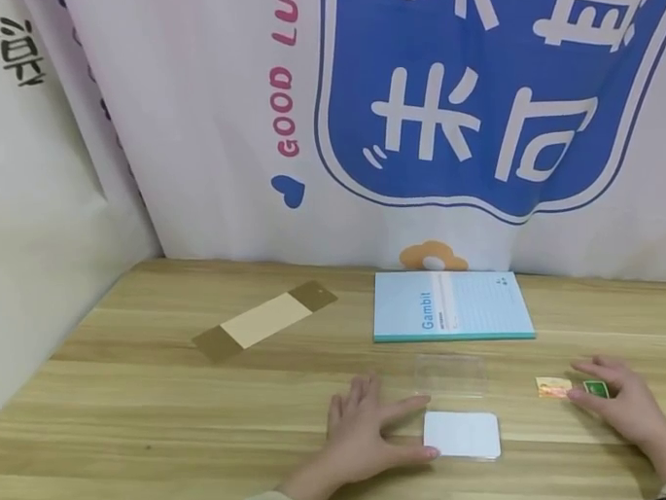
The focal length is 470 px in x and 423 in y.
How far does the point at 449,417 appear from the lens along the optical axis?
47.3 centimetres

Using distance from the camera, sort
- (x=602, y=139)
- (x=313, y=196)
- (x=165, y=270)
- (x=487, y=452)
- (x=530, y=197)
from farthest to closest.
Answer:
(x=165, y=270) > (x=313, y=196) > (x=530, y=197) > (x=602, y=139) > (x=487, y=452)

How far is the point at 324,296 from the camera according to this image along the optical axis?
65.8cm

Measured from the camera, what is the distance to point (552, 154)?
1.728ft

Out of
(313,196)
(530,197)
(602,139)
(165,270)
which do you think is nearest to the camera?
(602,139)

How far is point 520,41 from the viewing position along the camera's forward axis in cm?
43.6

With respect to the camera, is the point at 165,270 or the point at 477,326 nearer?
the point at 477,326

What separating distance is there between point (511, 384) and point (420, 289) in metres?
0.20

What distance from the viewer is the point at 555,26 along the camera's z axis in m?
0.42

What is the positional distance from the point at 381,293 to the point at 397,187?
0.17 m

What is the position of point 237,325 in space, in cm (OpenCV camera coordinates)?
(-11.8, 10.6, 63.0)

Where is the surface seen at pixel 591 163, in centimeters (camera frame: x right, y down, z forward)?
(32.6, -12.5, 54.8)

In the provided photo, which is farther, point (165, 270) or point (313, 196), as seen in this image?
point (165, 270)

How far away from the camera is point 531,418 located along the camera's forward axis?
0.47m

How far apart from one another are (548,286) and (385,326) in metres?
0.26

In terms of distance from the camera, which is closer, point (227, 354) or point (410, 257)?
point (227, 354)

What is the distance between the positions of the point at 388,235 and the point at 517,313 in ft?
0.70

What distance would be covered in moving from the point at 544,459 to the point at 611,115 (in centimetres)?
43.9

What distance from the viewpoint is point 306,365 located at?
561mm

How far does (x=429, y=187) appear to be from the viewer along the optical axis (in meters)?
0.60

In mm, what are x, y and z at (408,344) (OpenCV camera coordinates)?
(91, 130, 570)

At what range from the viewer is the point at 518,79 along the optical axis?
0.46m

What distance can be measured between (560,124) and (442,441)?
410mm
